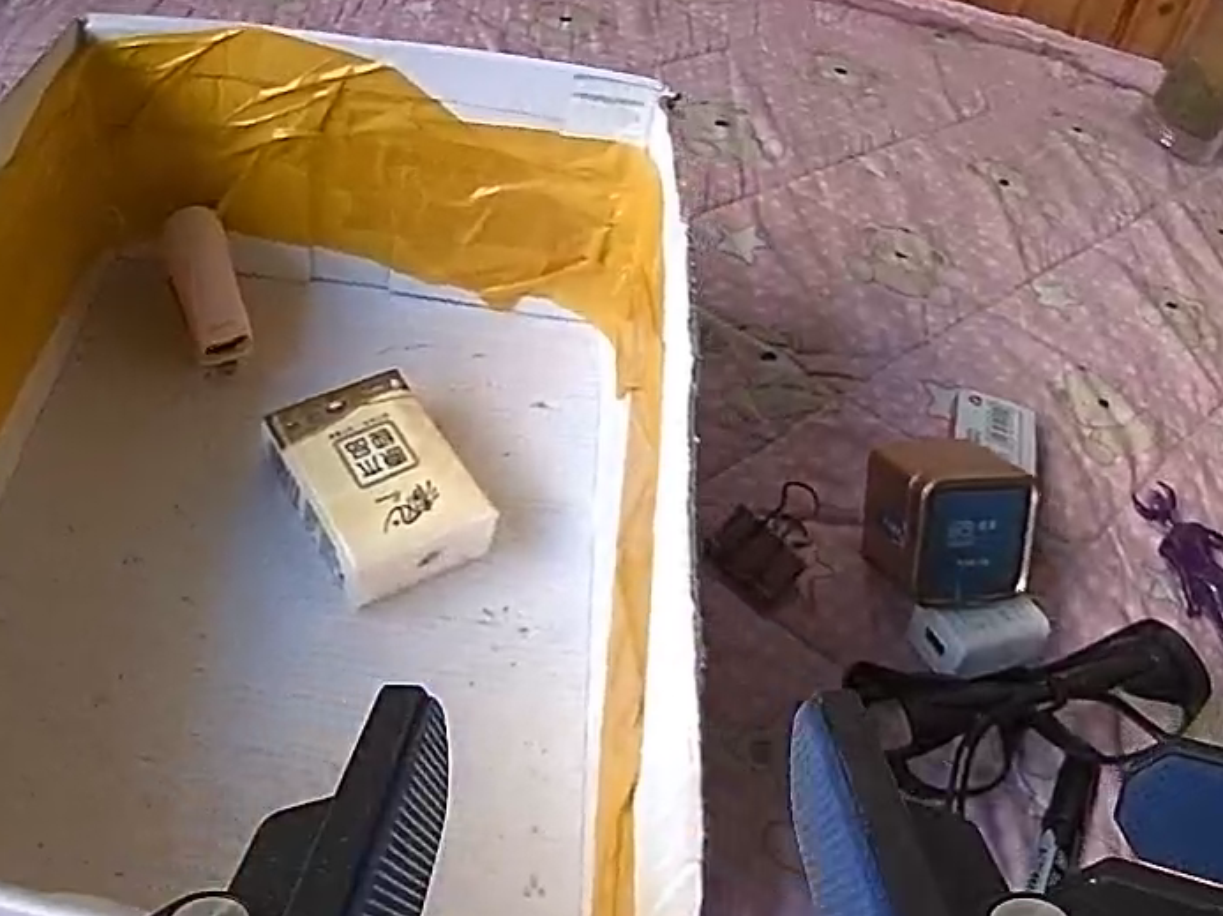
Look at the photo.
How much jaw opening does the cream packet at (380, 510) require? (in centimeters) 5.4 centimeters
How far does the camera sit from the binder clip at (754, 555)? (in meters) 0.389 meters
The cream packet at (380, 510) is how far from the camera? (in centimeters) 34.9 centimeters
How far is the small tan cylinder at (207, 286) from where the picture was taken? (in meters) 0.391 meters
